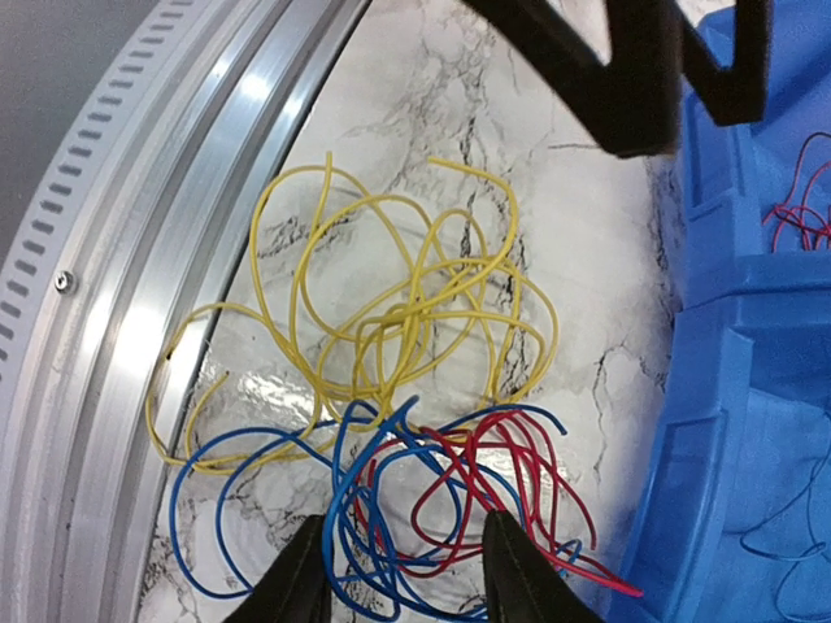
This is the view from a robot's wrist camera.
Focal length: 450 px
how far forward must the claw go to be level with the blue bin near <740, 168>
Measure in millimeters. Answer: 82 mm
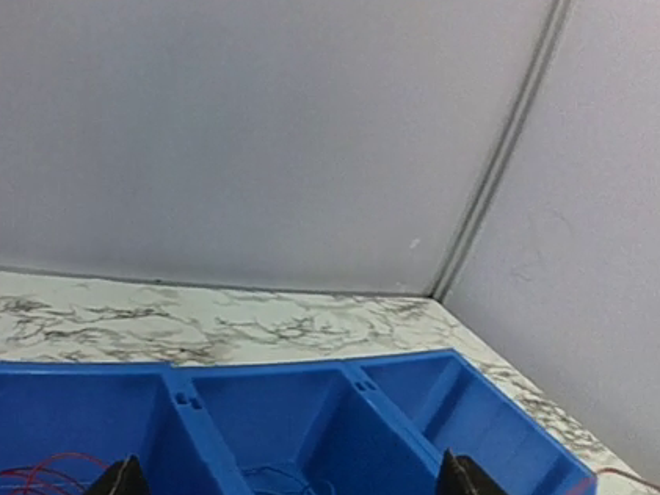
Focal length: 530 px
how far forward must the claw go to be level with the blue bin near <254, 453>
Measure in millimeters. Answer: 227 mm
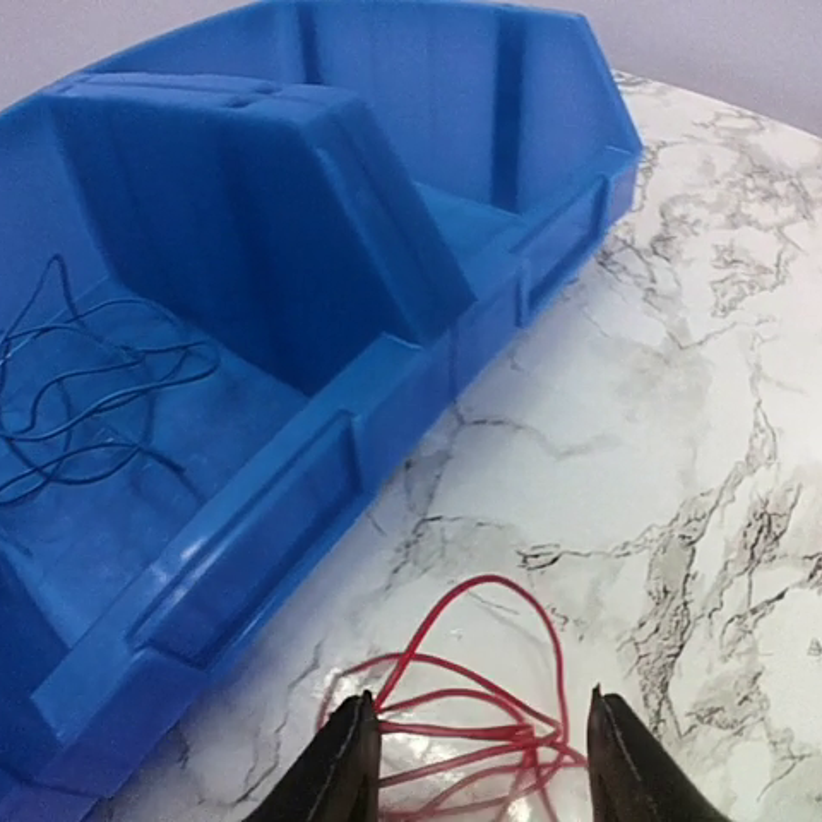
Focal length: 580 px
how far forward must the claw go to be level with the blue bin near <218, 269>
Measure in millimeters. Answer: 130 mm
